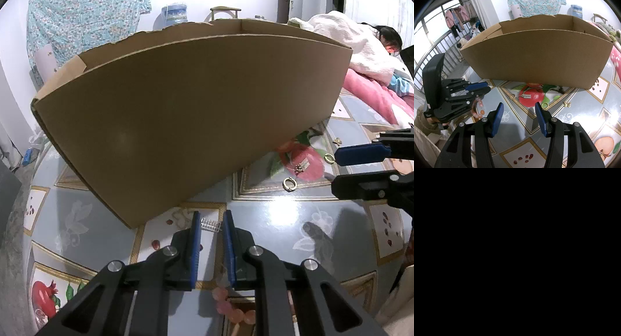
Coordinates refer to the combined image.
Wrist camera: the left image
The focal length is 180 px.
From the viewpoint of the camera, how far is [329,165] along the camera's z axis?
154 millimetres

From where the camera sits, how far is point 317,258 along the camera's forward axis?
0.100 m

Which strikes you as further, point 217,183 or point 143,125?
point 217,183

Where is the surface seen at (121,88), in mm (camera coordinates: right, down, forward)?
(-32, -30, 56)

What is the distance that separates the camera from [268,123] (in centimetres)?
12.8

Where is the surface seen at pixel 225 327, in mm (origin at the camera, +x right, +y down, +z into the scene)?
(11, 99, 77)

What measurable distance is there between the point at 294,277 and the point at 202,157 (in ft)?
0.282

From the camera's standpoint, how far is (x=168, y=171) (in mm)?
104

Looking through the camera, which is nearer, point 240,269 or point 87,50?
point 240,269

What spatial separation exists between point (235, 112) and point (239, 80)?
0.021 m

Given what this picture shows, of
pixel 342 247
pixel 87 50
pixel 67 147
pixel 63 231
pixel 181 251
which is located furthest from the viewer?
pixel 87 50

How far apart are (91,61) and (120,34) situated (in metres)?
1.763

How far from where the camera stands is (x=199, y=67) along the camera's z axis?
6.7 cm

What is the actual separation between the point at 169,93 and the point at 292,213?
0.121m

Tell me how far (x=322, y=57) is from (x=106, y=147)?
165 mm

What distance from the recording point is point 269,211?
0.423 ft

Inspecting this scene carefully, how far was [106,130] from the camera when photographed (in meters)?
0.064

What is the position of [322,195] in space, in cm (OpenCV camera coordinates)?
(10.3, 2.4, 13.3)

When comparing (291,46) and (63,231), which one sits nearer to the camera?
(291,46)

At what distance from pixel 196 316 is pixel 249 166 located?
5.10 inches

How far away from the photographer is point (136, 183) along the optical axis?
9.5cm

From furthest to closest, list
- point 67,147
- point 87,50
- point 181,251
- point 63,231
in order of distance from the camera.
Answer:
point 87,50
point 63,231
point 181,251
point 67,147

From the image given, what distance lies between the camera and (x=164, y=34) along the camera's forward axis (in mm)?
209
